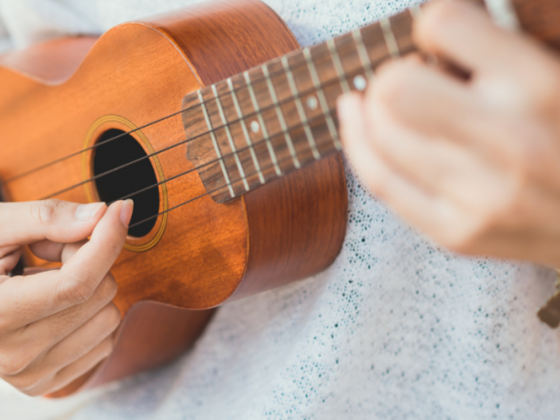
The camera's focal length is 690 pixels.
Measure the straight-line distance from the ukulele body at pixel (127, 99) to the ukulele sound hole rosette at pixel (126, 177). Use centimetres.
4.2 centimetres
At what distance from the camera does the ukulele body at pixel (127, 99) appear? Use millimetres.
It's about 273 millimetres away.
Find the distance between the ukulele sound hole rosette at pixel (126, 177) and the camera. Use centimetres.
Close to 30.2 centimetres.
